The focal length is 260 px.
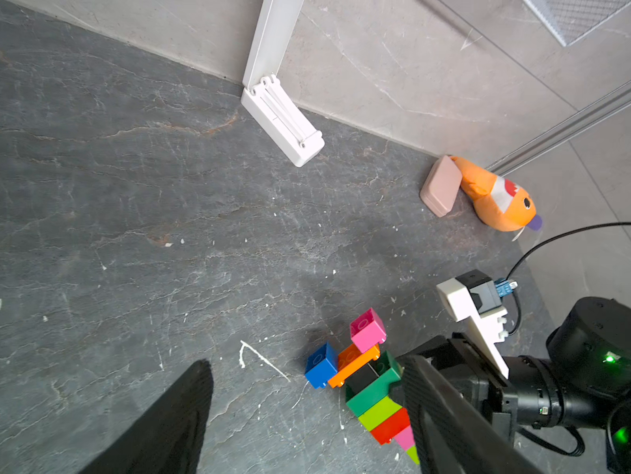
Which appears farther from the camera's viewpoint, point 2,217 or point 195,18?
point 195,18

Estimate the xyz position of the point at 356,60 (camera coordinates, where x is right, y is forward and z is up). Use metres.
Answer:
(0.071, 0.452, 0.287)

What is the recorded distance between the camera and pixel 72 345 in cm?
21.9

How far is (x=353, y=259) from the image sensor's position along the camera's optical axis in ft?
1.356

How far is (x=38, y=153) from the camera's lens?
253mm

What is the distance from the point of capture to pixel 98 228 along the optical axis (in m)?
0.257

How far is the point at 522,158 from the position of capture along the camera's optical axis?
2.530 feet

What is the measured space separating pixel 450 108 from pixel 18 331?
73.5 cm

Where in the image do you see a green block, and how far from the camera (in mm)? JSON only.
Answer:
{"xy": [376, 396], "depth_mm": 286}

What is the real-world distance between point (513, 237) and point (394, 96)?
498mm

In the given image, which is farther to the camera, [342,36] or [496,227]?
[496,227]

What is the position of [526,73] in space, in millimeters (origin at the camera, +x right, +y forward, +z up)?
(427, 537, 310)

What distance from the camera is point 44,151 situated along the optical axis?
25.7 centimetres

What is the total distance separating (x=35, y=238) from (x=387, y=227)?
1.500 ft

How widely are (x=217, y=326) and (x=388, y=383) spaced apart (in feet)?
0.616

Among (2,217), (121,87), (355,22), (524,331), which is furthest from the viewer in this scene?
(524,331)

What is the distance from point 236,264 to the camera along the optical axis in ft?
1.035

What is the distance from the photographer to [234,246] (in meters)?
0.321
